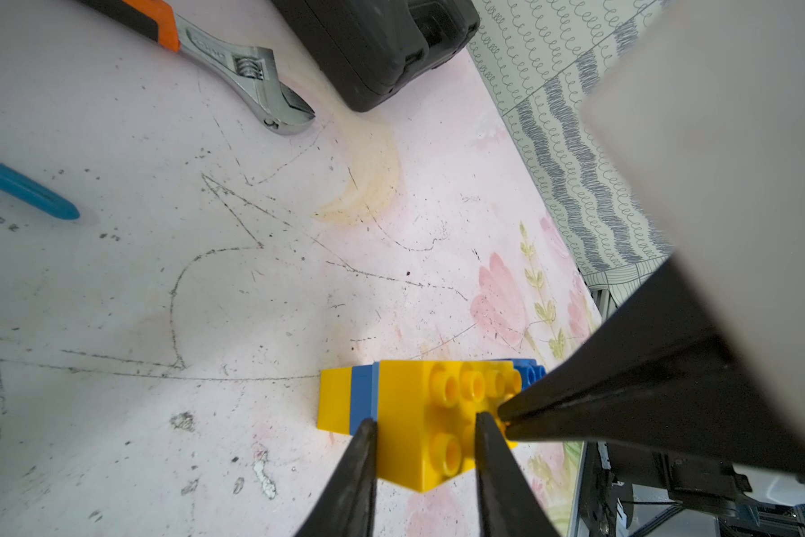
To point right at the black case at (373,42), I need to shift 0.038 m left and 0.123 m up.
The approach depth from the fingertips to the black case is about 0.207 m.
